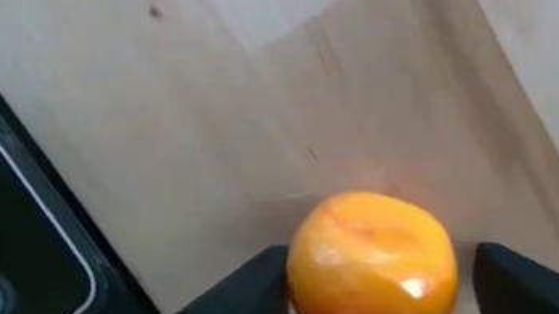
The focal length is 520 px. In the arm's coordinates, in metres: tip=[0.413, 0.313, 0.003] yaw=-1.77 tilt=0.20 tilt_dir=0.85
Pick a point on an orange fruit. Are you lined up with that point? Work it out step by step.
Orange fruit: at (372, 274)
Where the gripper would land: (392, 261)
Gap right in the image ≈ -0.002 m
Gap up in the image ≈ 0.007 m, after correcting for the viewing angle (in raw pixels, the point is below the landing spot)
Image right, in the arm's axes = (cos(yaw), sin(yaw)) = (cos(-1.77), sin(-1.77)) = (-0.198, -0.980)
Image up, in the arm's axes = (-sin(yaw), cos(yaw)) = (0.980, -0.198)
Move = gap right * image right + gap up * image up = -0.002 * (-0.198, -0.980) + 0.007 * (0.980, -0.198) = (0.007, 0.001) m
New position = tip + move = (0.413, 0.313) + (0.007, 0.001) = (0.420, 0.314) m
Distance to move = sqrt(0.007^2 + 0.001^2) = 0.007 m
Lined up (within 0.02 m)? 0.007 < 0.02, so yes
